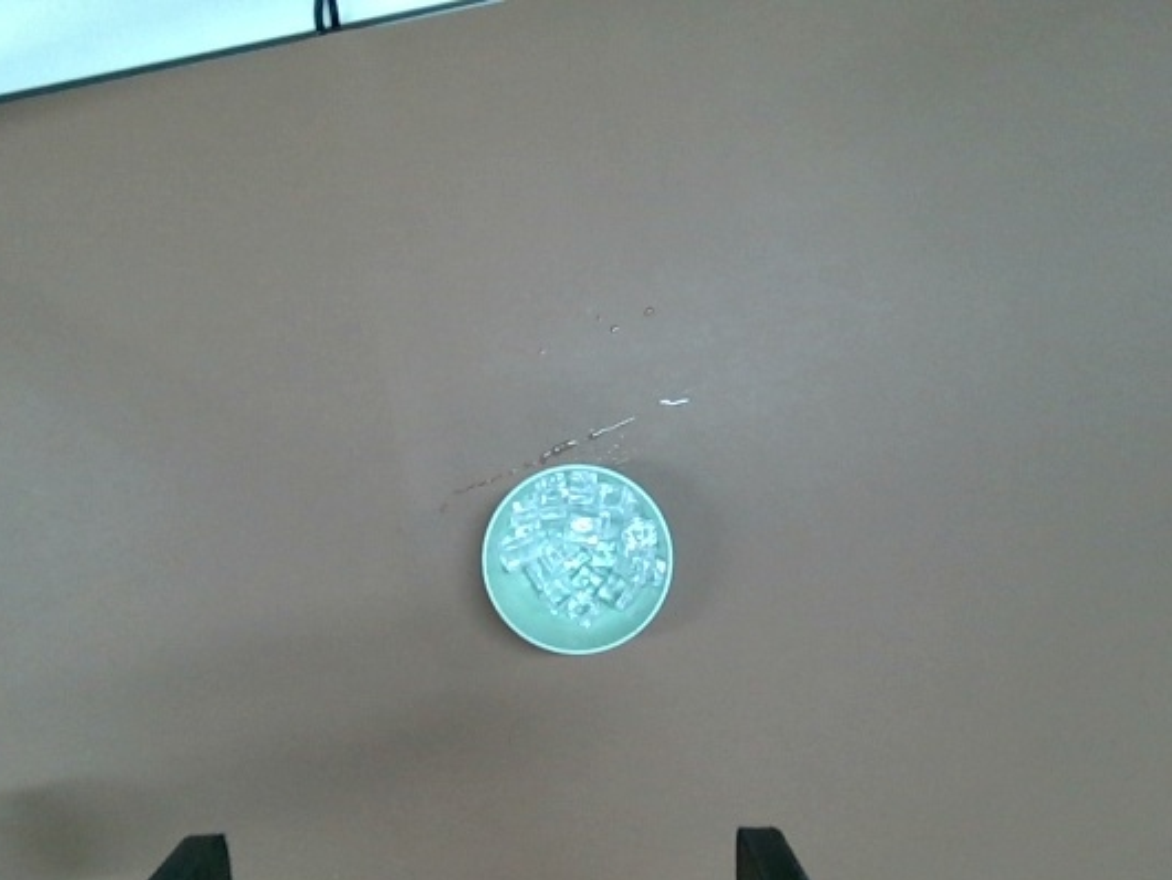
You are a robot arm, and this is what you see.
From this view, does the bowl at pixel (x=505, y=593) appear narrower than 30 centimeters?
Answer: yes
The ice at pixel (x=580, y=551) wider than 20 centimeters?
Answer: no
